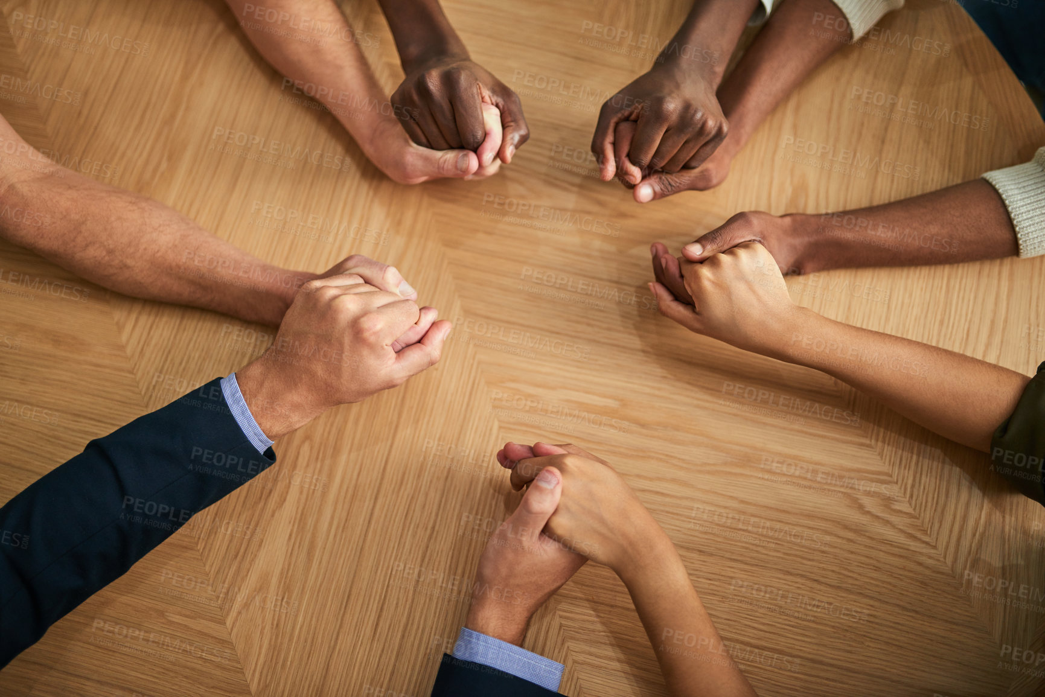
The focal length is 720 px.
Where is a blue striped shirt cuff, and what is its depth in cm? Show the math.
Position in the image: (244, 414)
Edges: (223, 377), (264, 454)
Apparent size = sqrt((264 - 223)**2 + (454 - 377)**2) = 87 px
Actual size ~ 6.8 cm
Distance from the camera = focal length * actual size / apparent size = 720 * 6.8 / 87 = 56.3 cm
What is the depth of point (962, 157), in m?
0.687
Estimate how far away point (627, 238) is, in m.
0.668
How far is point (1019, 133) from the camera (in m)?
0.691
